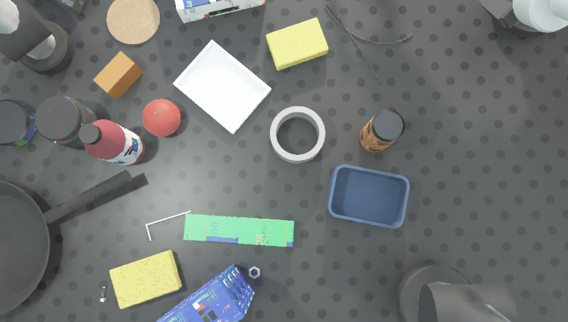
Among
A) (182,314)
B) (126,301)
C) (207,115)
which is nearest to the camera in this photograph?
(182,314)

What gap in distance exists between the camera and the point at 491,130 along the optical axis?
2.945ft

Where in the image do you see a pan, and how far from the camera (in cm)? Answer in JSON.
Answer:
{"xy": [8, 242], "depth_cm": 88.0}

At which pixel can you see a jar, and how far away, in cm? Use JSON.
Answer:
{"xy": [64, 120], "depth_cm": 79.7}

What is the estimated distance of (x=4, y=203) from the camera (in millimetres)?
888

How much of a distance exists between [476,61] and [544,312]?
0.467 metres

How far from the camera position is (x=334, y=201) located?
0.883 metres

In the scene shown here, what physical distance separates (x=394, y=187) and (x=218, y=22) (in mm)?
452

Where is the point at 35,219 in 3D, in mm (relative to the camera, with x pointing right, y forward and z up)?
(-451, 884, -105)

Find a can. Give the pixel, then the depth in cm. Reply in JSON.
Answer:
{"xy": [9, 124], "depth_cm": 87.2}

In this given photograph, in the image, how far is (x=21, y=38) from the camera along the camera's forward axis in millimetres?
791

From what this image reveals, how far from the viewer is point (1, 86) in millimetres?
915

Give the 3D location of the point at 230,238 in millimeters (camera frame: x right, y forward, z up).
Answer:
(-93, 844, -133)

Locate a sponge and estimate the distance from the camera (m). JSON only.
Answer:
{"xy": [296, 44], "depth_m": 0.887}

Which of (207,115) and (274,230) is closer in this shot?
(274,230)

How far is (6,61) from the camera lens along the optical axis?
92.0 cm

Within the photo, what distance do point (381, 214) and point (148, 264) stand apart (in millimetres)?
421

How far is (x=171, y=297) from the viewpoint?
2.857ft

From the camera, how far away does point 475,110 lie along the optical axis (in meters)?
0.902

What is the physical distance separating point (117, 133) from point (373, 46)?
0.488 metres

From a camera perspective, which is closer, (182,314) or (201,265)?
(182,314)
